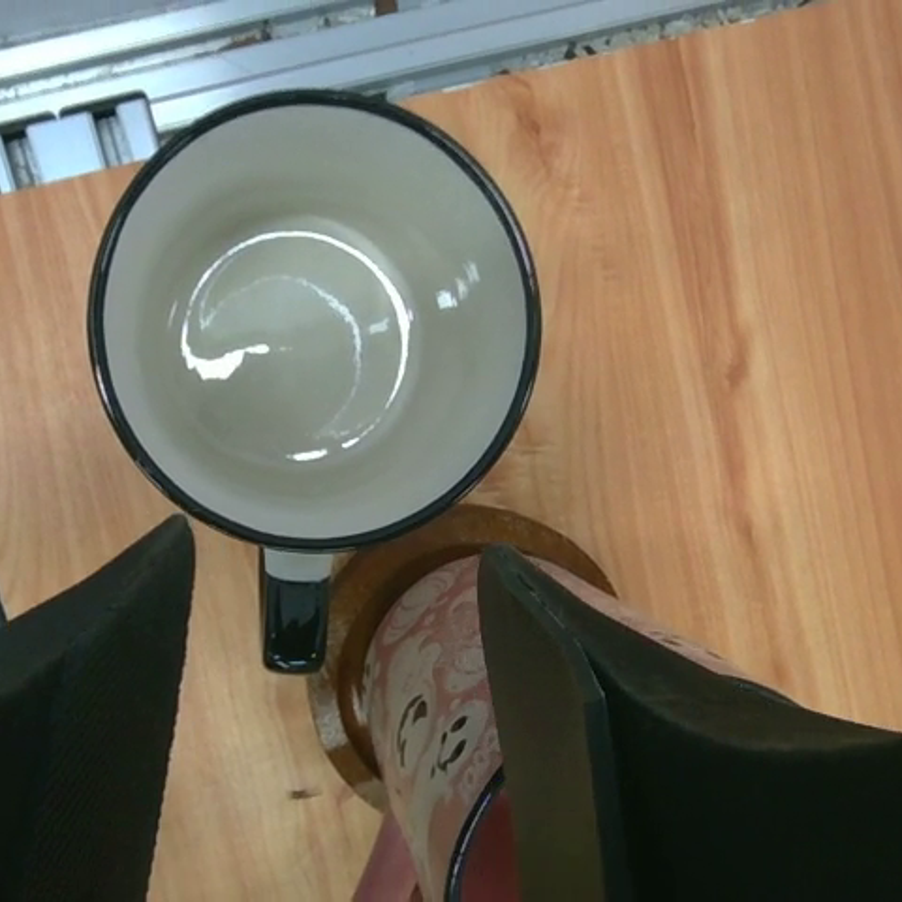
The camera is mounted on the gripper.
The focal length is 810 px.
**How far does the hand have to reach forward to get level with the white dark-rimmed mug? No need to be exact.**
Estimated 56 millimetres.

